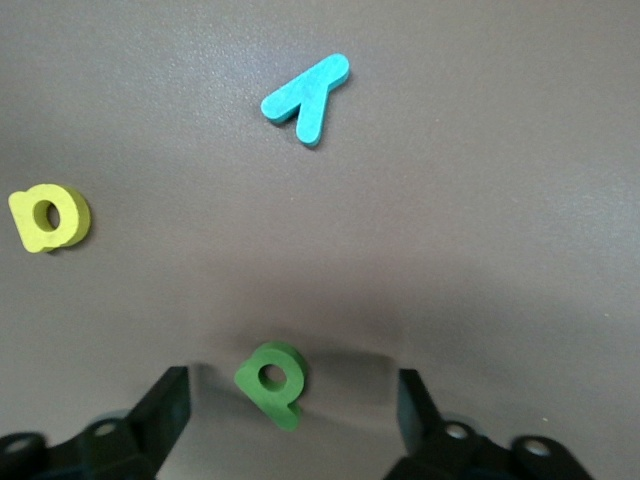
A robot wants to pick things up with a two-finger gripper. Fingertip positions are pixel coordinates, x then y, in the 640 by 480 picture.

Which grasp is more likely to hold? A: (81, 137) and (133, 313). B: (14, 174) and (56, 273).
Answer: B

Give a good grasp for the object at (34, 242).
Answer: [[2, 233], [113, 200]]

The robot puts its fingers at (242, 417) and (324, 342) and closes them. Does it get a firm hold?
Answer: Yes

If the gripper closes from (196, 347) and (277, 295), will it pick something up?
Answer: No

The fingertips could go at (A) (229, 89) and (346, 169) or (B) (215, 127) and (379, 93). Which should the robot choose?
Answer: A

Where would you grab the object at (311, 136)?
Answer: [[212, 145], [400, 26]]

